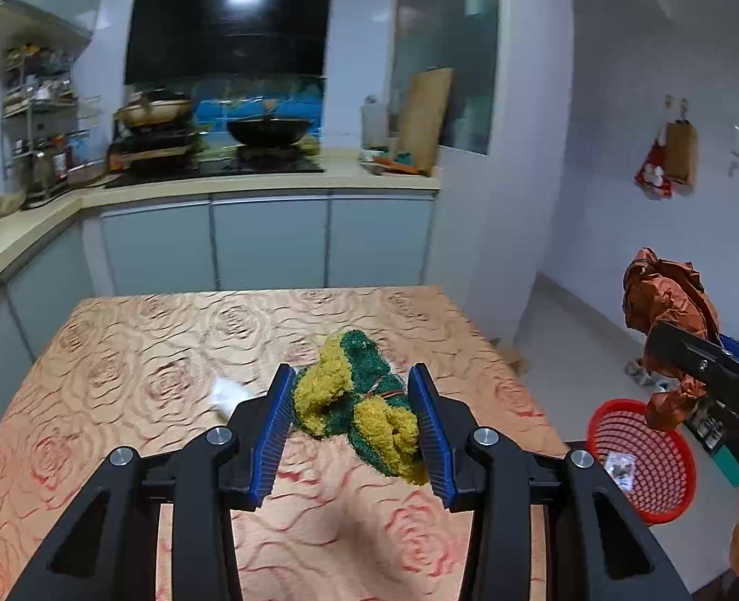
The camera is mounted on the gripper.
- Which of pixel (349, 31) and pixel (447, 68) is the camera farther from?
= pixel (349, 31)
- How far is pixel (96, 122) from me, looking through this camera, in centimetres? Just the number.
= 91.0
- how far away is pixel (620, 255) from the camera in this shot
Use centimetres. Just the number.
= 166.2
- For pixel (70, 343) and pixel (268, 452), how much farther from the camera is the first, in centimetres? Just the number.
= 25.6
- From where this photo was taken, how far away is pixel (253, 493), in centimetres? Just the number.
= 6.1
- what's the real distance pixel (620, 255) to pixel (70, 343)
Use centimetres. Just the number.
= 244.0
